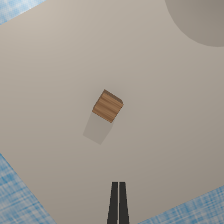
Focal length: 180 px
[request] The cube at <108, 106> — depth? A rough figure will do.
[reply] 201 millimeters.
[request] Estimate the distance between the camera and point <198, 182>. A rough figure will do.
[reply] 264 millimeters.
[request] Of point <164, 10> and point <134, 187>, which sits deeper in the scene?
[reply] Point <134, 187>.
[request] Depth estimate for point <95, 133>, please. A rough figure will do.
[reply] 238 millimeters.
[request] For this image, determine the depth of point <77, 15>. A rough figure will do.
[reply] 198 millimeters.
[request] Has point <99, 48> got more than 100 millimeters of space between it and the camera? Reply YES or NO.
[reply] YES.
